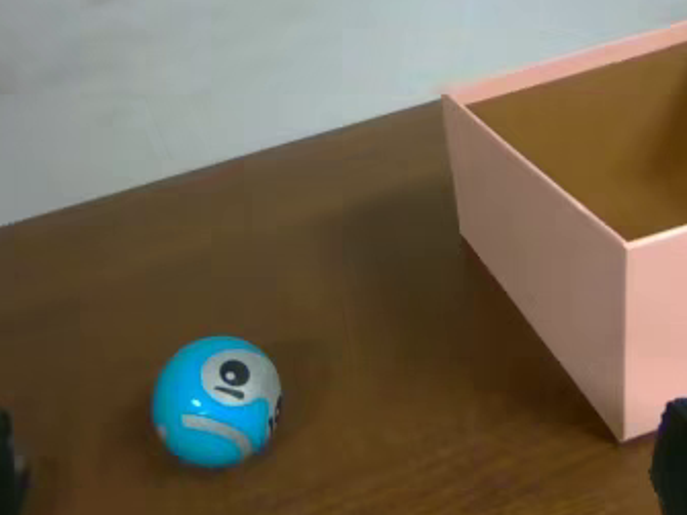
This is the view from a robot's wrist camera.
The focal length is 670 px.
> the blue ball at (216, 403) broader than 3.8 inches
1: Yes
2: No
2: No
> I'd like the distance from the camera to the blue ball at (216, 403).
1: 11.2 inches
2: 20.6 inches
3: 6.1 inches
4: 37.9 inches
1: 11.2 inches
